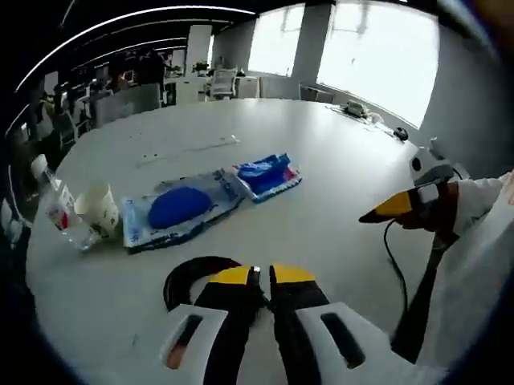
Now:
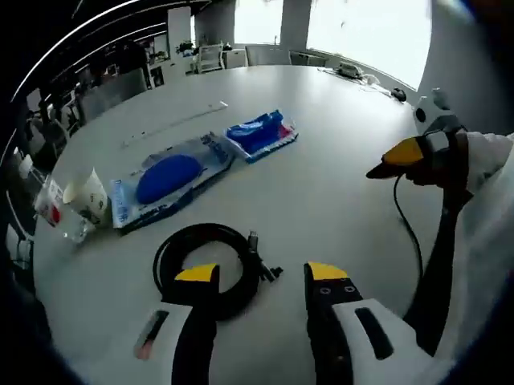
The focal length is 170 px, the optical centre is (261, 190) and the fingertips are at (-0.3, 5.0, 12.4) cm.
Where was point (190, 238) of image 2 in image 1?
[195, 269]
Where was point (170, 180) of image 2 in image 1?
[182, 211]
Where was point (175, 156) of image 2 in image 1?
[187, 188]
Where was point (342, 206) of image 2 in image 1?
[337, 247]
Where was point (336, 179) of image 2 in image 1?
[334, 221]
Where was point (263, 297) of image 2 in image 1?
[263, 321]
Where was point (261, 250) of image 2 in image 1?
[262, 283]
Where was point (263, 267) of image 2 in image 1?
[265, 299]
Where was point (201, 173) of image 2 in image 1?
[211, 208]
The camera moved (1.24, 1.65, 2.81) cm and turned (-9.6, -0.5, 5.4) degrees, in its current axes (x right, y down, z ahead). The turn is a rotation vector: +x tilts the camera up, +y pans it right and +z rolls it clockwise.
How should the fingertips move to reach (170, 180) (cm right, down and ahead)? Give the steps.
Match in image 1: (182, 211)
Lens distortion: too large to triangulate
Depth ≈ 22.0 cm
Right of the camera ≈ -13.2 cm
Down from the camera ≈ -1.4 cm
Offset = (right, down, depth) - fingertips = (-13.2, -1.4, 22.0) - (-0.3, 5.0, 12.4) = (-12.9, -6.4, 9.6) cm
Between the fingers? no
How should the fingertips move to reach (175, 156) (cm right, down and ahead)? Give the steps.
Match in image 1: (187, 188)
Lens distortion: too large to triangulate
Depth ≈ 25.3 cm
Right of the camera ≈ -14.4 cm
Down from the camera ≈ -5.7 cm
Offset = (right, down, depth) - fingertips = (-14.4, -5.7, 25.3) - (-0.3, 5.0, 12.4) = (-14.1, -10.7, 12.9) cm
Between the fingers? no
